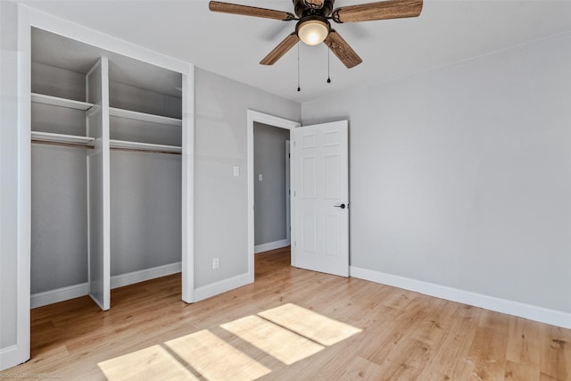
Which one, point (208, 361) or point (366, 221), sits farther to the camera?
point (366, 221)

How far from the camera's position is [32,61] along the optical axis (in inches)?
113

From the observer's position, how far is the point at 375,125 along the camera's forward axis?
12.1ft

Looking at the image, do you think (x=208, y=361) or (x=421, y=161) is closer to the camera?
(x=208, y=361)

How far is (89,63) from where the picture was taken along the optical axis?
2.95 meters

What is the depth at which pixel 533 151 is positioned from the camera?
2639 millimetres

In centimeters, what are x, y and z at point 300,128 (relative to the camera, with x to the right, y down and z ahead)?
(22, -92, 426)

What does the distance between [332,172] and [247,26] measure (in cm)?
219

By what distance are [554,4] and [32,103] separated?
4598 millimetres

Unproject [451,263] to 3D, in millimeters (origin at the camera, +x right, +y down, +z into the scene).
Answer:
(1812, 797, 3092)

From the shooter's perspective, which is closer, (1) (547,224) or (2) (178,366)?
(2) (178,366)

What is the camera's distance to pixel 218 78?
3332mm

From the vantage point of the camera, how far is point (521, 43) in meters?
2.66

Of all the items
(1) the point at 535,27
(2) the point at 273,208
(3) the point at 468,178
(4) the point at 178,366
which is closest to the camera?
(4) the point at 178,366

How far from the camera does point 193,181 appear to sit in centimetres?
306

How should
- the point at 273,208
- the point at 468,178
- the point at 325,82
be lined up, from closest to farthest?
1. the point at 468,178
2. the point at 325,82
3. the point at 273,208

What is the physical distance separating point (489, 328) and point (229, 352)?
2.22 meters

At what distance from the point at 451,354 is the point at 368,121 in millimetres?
2686

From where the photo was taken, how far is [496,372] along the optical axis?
6.23 feet

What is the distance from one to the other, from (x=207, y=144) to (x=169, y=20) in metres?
1.28

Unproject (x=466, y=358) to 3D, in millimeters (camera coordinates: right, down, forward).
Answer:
(1309, 1215, 2057)

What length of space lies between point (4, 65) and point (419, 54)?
3458 mm

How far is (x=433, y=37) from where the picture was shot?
2533mm
